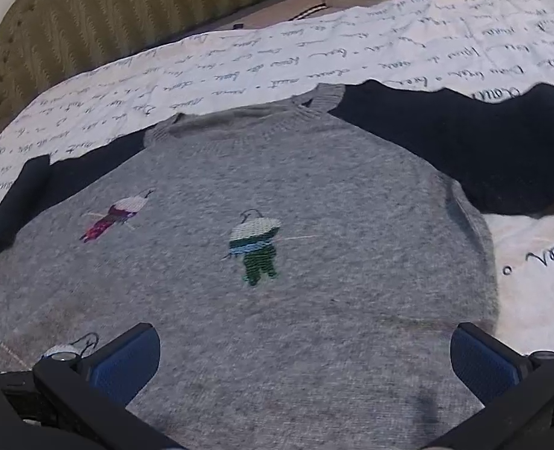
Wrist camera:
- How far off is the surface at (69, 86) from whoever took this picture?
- 81.0cm.
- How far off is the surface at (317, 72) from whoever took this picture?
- 49.7cm.
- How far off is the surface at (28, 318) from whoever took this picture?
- 26.0cm.
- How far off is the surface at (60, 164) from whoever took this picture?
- 47.7cm.
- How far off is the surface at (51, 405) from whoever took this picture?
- 7.7cm.
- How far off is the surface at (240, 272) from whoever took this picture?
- 26.5cm.
